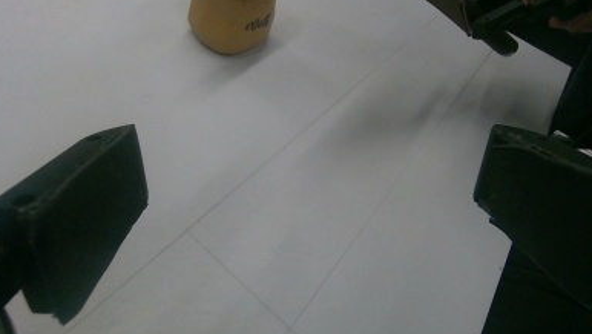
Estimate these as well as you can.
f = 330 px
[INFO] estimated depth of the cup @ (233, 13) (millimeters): 293
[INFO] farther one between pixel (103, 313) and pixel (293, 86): pixel (293, 86)
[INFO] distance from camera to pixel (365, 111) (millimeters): 337
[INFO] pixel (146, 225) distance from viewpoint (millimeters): 218
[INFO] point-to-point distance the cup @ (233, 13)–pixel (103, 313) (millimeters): 250
